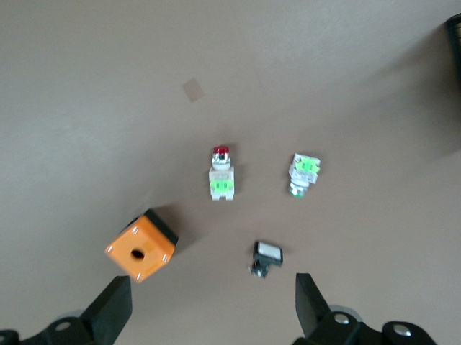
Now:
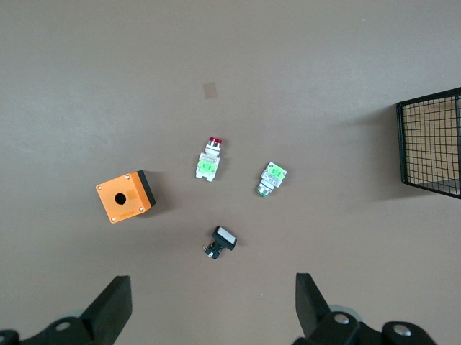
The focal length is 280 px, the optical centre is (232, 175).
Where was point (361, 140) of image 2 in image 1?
[404, 89]
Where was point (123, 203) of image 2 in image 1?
[142, 257]
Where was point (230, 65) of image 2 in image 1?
[207, 49]
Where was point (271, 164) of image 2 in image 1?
[297, 157]
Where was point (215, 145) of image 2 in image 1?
[222, 158]
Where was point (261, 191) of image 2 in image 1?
[295, 192]
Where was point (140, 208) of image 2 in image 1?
[163, 257]
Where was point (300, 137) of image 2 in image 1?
[324, 111]
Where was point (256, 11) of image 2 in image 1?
out of view
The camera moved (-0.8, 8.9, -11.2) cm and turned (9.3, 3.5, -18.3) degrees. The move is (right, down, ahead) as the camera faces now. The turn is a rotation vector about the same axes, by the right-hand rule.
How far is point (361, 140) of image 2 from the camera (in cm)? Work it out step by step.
In image 1: (404, 89)
Lens distortion: small
Corrected for the turn = (404, 89) rotated by (-9.3, -3.5, 18.3) degrees = (388, 190)
Disparity in y = 190 - 140 = 50 px
Pixels from centre = 190 - 175 = 15 px
Depth = (focal length * move down - pixels from centre * move ahead) / disparity = (280 * 8.9 - 15 * (-11.2)) / 50 = (2492 - (-168)) / 50 = 2660 / 50 = 53.2 cm
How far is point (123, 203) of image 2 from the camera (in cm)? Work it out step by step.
In image 1: (142, 257)
Lens distortion: small
Corrected for the turn = (142, 257) rotated by (-9.3, -3.5, 18.3) degrees = (87, 272)
Disparity in y = 272 - 203 = 69 px
Pixels from centre = 272 - 175 = 97 px
Depth = (focal length * move down - pixels from centre * move ahead) / disparity = (280 * 8.9 - 97 * (-11.2)) / 69 = (2492 - (-1086.4)) / 69 = 3578.4 / 69 = 51.9 cm
